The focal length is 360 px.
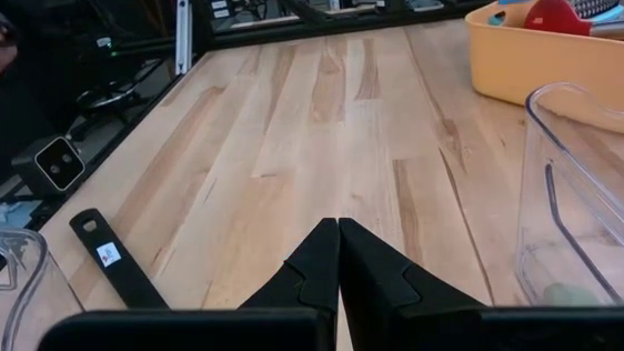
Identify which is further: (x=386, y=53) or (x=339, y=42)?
(x=339, y=42)

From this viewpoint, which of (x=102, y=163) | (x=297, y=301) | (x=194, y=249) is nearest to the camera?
(x=297, y=301)

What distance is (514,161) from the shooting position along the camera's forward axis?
0.301 metres

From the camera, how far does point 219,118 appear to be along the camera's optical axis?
0.451 m

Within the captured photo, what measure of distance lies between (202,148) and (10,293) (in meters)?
0.205

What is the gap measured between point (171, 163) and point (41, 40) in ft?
8.516

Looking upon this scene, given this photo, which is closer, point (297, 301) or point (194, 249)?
point (297, 301)

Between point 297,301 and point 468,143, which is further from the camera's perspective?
point 468,143

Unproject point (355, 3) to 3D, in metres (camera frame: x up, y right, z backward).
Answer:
(0.327, 0.083, -0.689)

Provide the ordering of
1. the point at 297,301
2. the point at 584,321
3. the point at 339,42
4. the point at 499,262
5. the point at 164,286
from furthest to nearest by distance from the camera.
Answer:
1. the point at 339,42
2. the point at 164,286
3. the point at 499,262
4. the point at 297,301
5. the point at 584,321

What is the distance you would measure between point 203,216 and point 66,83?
278.1 centimetres

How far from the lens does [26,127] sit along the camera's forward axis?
7.069 feet

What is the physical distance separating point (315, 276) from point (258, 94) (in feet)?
1.465

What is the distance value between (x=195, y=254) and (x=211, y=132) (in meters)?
0.191

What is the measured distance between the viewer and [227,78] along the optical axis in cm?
56.1

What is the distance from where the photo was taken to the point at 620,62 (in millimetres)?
276

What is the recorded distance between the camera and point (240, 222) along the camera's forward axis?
29.2 cm

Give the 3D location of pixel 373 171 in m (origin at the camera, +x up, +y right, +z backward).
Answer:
(0.003, 0.054, -0.319)

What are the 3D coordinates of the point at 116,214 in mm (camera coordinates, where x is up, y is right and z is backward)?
(-35, -176, -322)

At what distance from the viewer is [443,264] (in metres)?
0.231

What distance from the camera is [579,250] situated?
22.3 cm

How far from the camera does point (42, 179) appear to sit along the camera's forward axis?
33.3 cm

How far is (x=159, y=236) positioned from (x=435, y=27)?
54.6 centimetres
